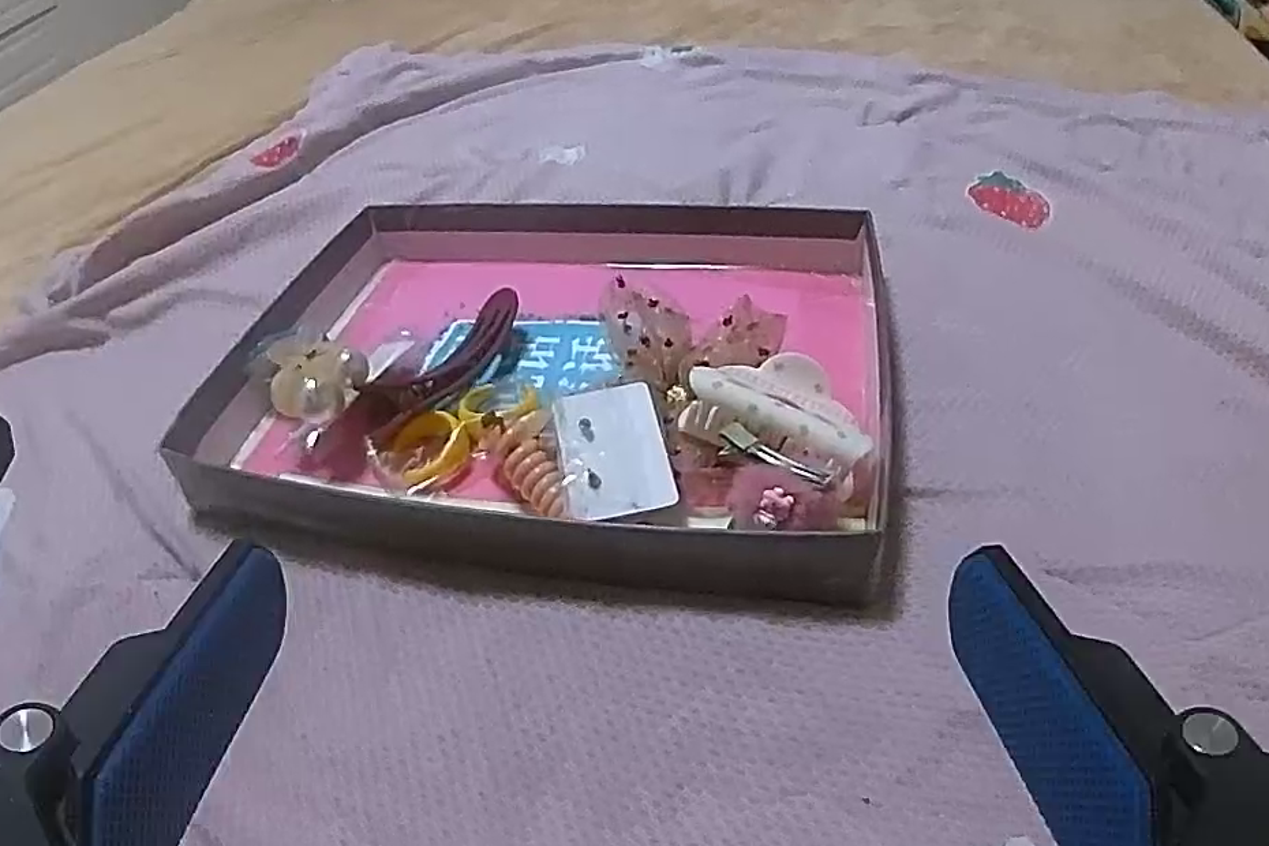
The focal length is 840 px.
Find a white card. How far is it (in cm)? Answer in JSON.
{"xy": [618, 472], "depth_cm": 31.4}
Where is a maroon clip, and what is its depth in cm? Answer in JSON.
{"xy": [448, 370], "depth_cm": 38.1}
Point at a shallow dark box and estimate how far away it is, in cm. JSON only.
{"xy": [530, 541], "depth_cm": 29.2}
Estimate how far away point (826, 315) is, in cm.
42.5
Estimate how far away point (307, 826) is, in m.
0.225
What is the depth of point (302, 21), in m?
1.224
